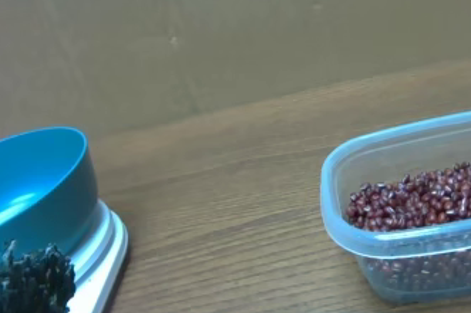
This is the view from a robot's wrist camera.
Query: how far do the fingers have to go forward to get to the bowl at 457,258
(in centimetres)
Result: That'd be 13.1 centimetres.
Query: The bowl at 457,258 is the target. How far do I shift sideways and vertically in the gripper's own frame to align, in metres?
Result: The gripper should go 0.088 metres right and 0.117 metres down.
